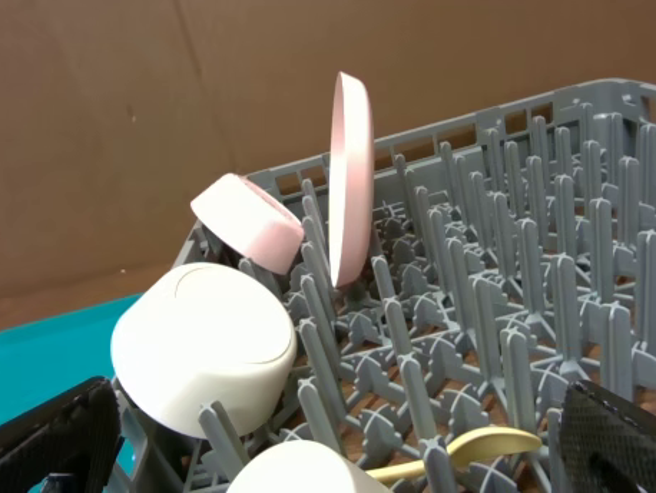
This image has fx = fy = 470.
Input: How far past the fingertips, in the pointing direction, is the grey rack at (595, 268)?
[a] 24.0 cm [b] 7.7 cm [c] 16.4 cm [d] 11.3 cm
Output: a
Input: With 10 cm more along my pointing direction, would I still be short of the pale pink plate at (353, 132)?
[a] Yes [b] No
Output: a
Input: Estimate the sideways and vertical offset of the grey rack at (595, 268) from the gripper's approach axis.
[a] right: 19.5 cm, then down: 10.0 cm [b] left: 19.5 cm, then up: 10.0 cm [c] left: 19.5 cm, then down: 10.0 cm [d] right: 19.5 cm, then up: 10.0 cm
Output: a
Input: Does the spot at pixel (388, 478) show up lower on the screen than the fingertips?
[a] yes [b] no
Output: a
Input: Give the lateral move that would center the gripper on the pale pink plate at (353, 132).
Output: right: 0.9 cm
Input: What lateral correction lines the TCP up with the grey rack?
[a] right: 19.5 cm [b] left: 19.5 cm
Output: a
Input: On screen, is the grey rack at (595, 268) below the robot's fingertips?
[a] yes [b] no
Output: b
